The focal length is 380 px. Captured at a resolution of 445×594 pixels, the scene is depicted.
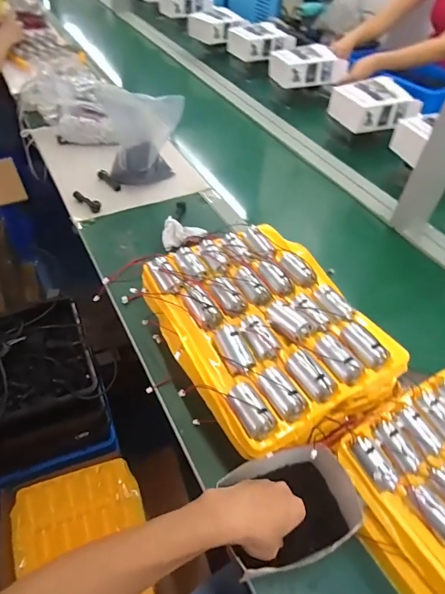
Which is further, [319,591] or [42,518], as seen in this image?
[42,518]

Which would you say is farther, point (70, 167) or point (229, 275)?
point (70, 167)

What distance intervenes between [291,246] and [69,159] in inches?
28.30

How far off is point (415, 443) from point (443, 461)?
0.153 feet

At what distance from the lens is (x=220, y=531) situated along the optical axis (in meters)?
0.340

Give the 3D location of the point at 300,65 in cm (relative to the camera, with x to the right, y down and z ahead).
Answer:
(24.2, -71.7, 123.5)

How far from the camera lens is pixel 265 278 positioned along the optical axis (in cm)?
58.7

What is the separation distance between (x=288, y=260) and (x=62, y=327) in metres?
0.575

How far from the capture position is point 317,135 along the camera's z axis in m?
1.447

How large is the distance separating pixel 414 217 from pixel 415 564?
2.249 ft

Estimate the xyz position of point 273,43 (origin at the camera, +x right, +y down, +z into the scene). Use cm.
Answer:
(18.7, -93.1, 146.2)

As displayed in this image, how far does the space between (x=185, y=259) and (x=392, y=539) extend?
44.7 cm

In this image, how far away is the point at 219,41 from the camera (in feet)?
5.248

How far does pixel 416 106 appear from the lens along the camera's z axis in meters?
1.121

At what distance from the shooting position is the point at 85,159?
1.044 m

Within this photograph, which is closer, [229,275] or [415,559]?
[415,559]

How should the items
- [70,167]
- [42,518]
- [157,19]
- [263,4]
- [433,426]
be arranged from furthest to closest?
1. [157,19]
2. [263,4]
3. [70,167]
4. [42,518]
5. [433,426]

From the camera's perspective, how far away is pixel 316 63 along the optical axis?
4.168 feet

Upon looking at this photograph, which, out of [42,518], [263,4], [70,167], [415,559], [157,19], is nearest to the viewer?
[415,559]

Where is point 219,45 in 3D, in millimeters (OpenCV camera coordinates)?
(-14, -1024, 1617)

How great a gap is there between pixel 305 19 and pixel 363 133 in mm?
848

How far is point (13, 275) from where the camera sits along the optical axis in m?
1.401

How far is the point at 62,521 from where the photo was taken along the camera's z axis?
82.6cm
